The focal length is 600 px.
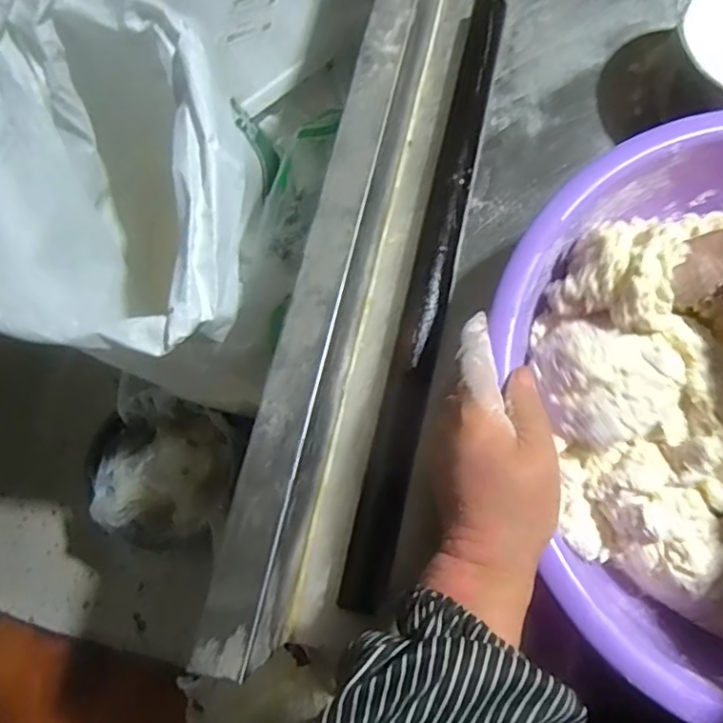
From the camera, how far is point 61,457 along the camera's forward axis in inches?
48.54

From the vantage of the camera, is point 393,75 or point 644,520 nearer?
point 644,520

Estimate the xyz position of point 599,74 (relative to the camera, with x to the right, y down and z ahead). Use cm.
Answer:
(21.3, -25.4, 51.6)

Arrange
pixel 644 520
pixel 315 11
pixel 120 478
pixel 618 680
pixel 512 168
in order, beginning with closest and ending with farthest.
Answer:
pixel 618 680
pixel 644 520
pixel 512 168
pixel 315 11
pixel 120 478

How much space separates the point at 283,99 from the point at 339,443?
1.651ft

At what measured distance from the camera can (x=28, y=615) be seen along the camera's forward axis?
3.821 feet

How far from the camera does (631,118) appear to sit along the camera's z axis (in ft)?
1.67

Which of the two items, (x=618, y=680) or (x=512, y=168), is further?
(x=512, y=168)

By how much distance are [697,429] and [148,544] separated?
2.568 feet

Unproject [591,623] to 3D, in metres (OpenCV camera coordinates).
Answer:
(0.120, 0.136, 0.296)

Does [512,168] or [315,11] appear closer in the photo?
[512,168]

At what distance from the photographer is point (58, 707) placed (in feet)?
3.71

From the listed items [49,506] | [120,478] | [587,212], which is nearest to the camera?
[587,212]

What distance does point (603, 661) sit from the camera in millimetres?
289

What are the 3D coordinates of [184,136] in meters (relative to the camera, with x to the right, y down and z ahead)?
(-0.145, -0.190, 0.538)

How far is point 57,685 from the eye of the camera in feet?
3.74

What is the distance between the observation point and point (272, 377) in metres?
0.37

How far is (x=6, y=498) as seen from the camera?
3.992 feet

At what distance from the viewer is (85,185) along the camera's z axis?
0.69 m

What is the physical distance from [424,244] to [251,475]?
0.715 ft

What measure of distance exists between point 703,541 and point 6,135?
69.0 centimetres

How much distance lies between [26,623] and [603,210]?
122.4cm

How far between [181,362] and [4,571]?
0.80 metres
